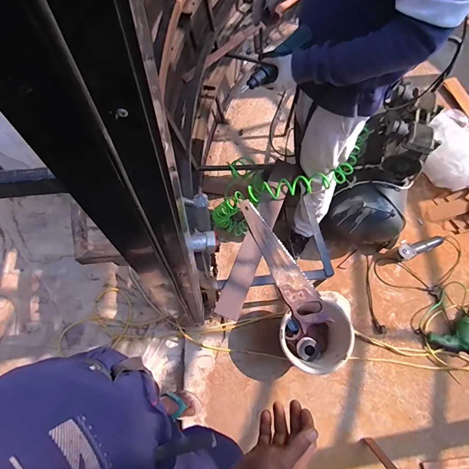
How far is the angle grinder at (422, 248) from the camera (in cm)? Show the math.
Edge pixels: (395, 256), (444, 238)
Real size ≈ 24.9 cm
Size in pixels = √((444 - 395)² + (256 - 238)²) = 52 px
Focal length ≈ 330 px
Depth = focal length · real size / size in pixels = 330 · 24.9 / 52 = 158.0 cm
